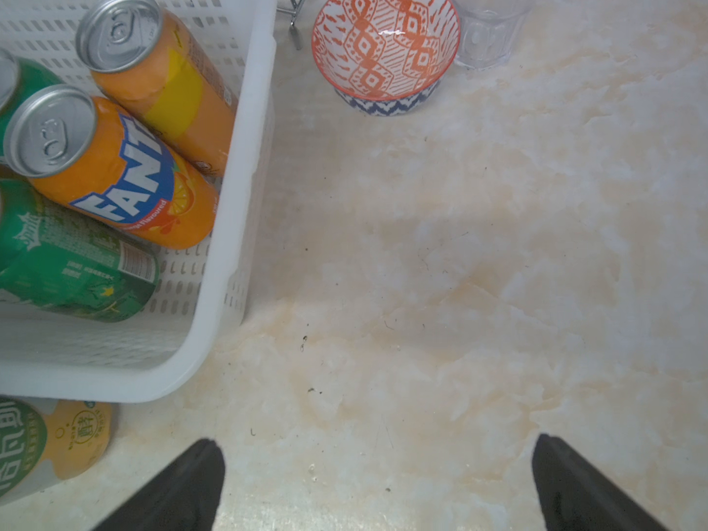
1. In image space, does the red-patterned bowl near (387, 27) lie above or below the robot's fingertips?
Above
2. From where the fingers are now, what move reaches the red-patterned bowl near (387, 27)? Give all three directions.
Right 0.4 centimetres, then up 12.5 centimetres, then forward 28.5 centimetres
